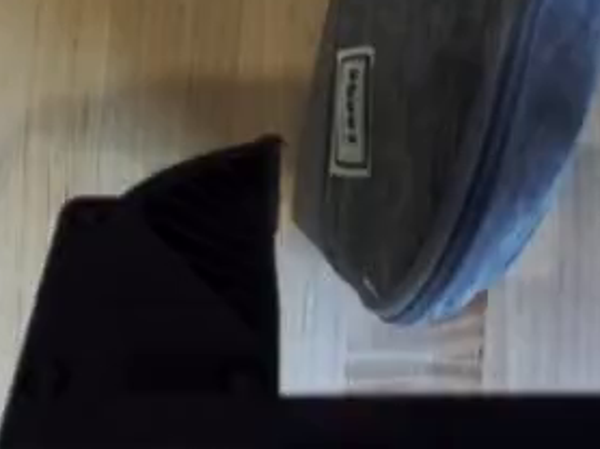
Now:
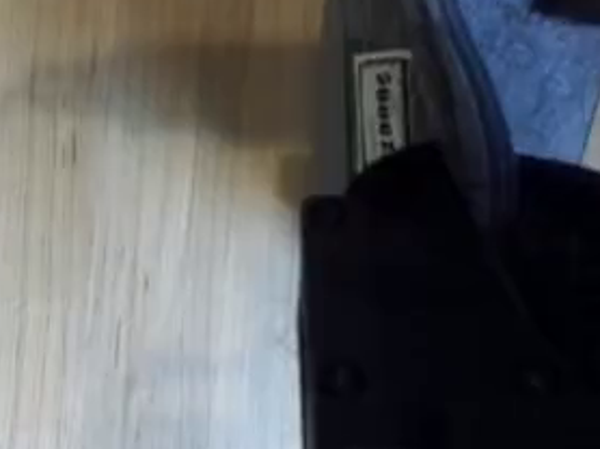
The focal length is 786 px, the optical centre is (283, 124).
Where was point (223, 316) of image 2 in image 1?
hidden
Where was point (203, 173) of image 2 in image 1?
hidden
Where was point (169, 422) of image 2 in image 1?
out of view
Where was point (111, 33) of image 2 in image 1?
[101, 89]
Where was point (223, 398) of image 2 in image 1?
hidden
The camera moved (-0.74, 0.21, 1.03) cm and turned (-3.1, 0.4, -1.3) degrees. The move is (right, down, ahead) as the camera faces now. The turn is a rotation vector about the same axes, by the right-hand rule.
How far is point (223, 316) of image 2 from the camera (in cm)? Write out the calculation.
Same point in image 1: hidden, so can't triangulate
Depth by eye ≈ 26.3 cm
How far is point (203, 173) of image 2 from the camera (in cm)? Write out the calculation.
Same point in image 1: hidden, so can't triangulate
Depth by eye ≈ 26.5 cm
